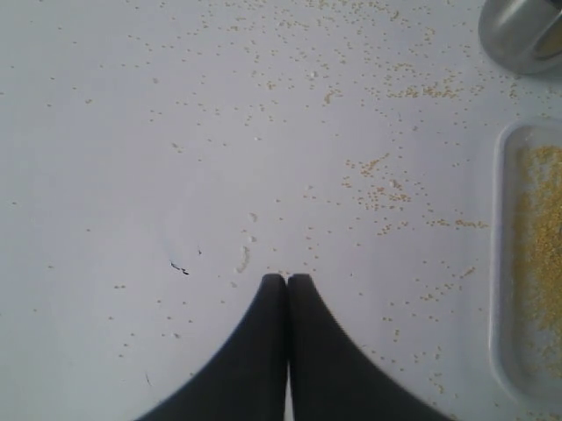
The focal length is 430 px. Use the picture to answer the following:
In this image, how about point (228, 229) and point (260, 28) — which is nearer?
point (228, 229)

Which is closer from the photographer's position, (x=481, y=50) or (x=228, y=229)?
(x=228, y=229)

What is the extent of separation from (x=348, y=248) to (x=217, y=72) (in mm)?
169

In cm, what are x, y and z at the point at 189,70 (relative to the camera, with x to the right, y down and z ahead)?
(-7.1, -9.4, 34.0)

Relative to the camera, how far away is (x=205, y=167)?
1.038 feet

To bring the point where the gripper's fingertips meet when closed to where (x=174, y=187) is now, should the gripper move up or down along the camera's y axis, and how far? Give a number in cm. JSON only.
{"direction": "up", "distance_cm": 3.5}

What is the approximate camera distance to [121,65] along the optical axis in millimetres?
341

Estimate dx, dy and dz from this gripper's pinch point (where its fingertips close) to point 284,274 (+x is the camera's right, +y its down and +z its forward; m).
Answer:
(0.002, 0.025, 0.174)

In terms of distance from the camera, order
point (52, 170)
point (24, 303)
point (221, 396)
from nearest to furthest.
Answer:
point (221, 396) → point (24, 303) → point (52, 170)

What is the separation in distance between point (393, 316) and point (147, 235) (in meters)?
0.175

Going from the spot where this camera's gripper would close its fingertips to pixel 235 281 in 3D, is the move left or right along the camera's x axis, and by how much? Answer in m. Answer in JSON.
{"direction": "left", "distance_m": 0.031}

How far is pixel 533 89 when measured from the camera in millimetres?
333

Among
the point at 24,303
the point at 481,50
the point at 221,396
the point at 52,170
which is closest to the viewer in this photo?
the point at 221,396

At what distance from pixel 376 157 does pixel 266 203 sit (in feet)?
0.288

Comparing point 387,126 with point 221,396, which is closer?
point 221,396

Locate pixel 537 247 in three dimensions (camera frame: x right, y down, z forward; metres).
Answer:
(0.175, 0.039, 0.296)

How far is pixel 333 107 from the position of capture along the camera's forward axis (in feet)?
1.085

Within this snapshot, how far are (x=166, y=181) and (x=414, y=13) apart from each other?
239 millimetres

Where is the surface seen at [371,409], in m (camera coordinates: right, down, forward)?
(0.013, 0.030, 0.061)

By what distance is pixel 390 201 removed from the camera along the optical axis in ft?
1.013

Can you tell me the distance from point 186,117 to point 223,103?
0.097 feet

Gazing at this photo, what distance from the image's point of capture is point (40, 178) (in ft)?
1.027

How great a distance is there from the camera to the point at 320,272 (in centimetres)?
29.4

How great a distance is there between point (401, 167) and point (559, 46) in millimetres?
132

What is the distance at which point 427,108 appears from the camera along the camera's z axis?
330 mm

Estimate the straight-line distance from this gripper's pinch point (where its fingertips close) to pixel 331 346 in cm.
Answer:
4.0

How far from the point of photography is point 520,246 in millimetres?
297
